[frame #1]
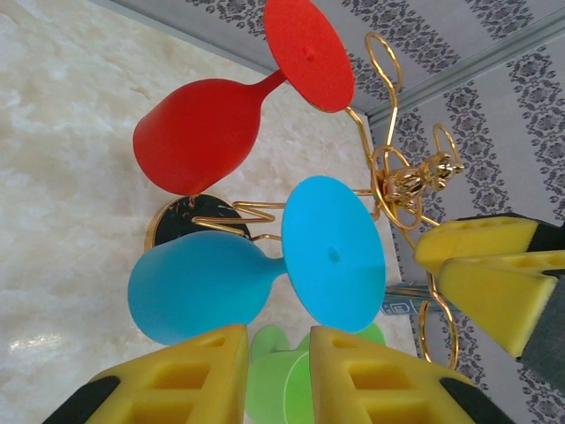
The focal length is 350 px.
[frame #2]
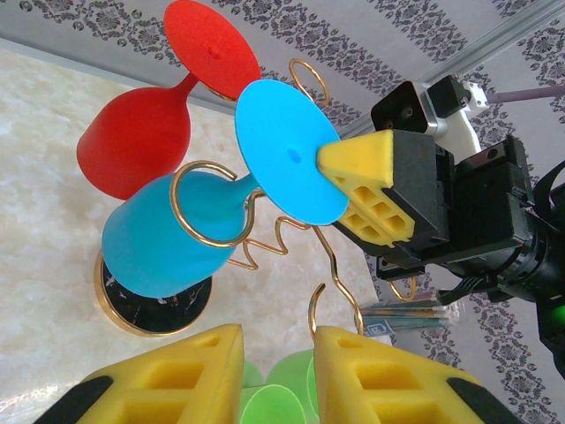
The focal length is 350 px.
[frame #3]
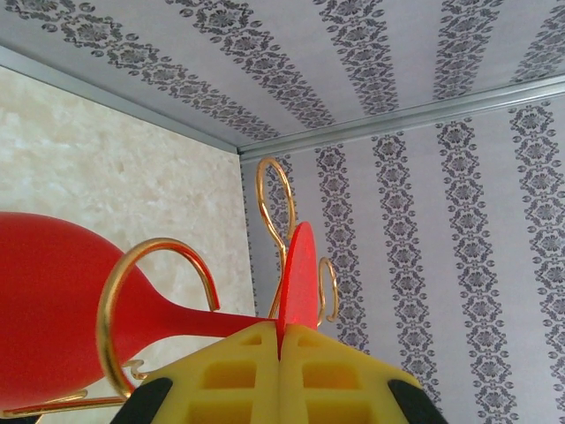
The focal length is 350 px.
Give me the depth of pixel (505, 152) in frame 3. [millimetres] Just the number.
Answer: 684
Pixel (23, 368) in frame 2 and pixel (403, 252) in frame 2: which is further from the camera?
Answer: pixel (23, 368) in frame 2
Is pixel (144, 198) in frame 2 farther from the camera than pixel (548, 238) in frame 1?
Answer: Yes
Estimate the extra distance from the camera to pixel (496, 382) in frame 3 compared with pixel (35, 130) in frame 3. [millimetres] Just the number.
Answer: 299
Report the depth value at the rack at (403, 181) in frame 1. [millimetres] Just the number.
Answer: 246
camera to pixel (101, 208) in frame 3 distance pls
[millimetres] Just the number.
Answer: 449
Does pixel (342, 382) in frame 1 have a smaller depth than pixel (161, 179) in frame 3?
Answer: Yes
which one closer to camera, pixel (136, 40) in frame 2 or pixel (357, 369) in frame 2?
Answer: pixel (357, 369) in frame 2
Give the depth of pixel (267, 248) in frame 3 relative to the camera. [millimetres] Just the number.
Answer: 875
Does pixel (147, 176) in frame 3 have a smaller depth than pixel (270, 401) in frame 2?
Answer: No
